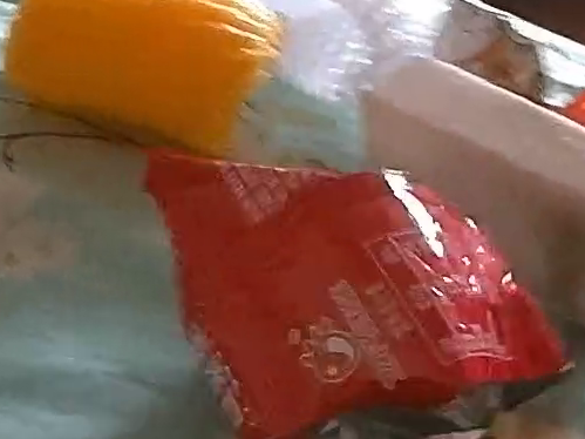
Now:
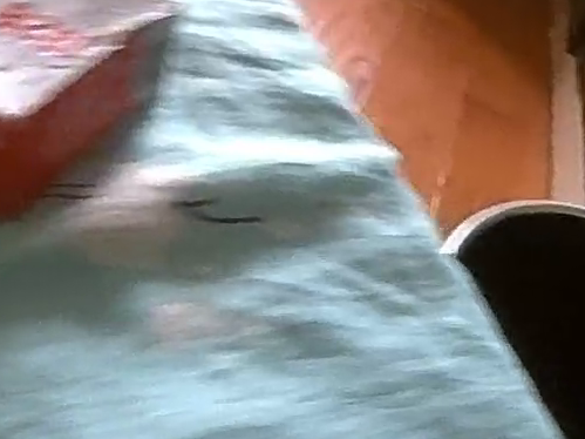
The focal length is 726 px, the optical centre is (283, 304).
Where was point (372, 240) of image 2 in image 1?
out of view
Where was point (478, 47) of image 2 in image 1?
out of view
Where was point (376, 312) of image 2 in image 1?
out of view
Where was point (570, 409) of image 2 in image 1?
out of view
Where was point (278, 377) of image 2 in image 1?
out of view
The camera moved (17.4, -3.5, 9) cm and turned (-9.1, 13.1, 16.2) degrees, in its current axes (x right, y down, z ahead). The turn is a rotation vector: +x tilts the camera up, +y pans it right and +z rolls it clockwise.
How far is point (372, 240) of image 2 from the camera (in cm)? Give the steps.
Match in image 1: out of view, so can't triangulate
Estimated depth: about 20.3 cm
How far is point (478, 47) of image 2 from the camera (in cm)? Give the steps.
Match in image 1: out of view, so can't triangulate
Estimated depth: about 144.8 cm
